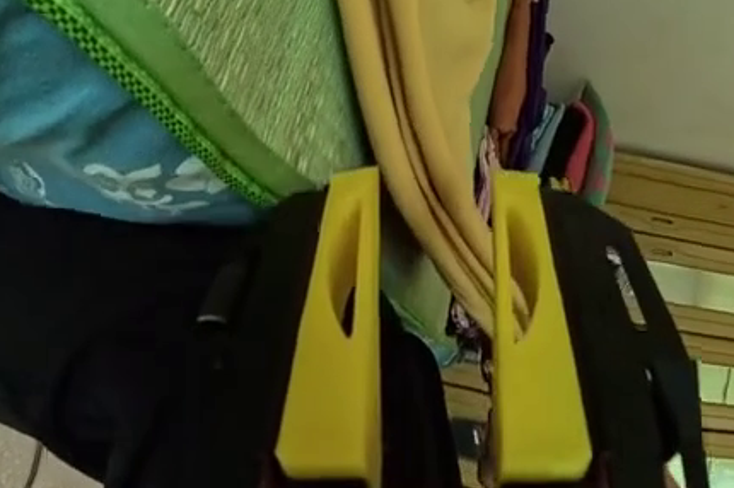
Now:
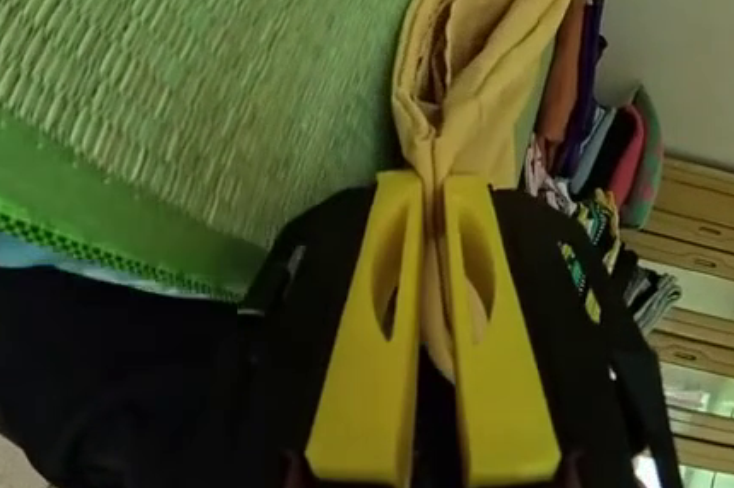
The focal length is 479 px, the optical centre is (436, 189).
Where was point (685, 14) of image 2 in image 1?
[628, 10]
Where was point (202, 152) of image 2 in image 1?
[218, 28]
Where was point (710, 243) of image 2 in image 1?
[664, 232]
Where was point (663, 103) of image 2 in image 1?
[610, 98]
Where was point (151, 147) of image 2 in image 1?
[181, 5]
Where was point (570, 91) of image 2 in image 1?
[520, 84]
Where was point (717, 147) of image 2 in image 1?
[665, 140]
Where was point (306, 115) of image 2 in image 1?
[297, 30]
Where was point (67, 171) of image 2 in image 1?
out of view
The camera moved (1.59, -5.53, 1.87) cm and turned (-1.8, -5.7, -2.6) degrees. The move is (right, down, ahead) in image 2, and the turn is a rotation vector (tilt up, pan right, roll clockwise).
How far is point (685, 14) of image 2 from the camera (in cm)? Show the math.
In image 1: (628, 10)
Lens distortion: too large to triangulate
Estimated depth ≈ 150.5 cm
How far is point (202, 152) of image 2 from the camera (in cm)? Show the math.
In image 1: (218, 28)
Lens distortion: too large to triangulate
Estimated depth ≈ 14.6 cm
